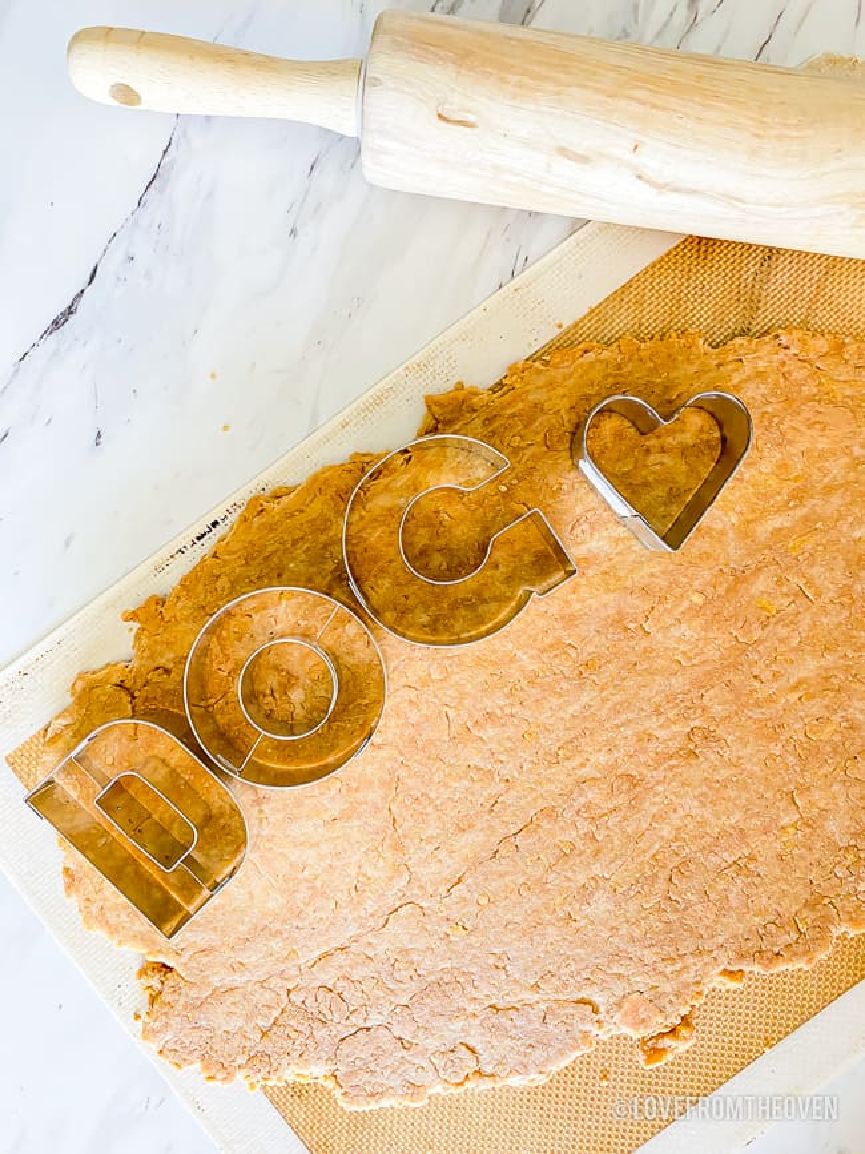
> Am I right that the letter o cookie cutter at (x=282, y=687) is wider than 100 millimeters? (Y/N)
N.
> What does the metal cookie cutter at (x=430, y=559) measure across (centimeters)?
7.7 centimeters.
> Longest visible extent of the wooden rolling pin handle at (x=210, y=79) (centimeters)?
9.8 centimeters.
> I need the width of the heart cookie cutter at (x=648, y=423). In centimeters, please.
6.1 centimeters.
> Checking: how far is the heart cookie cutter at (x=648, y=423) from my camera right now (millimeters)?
473 millimeters.
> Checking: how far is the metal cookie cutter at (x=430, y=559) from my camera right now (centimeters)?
46.8 centimeters.
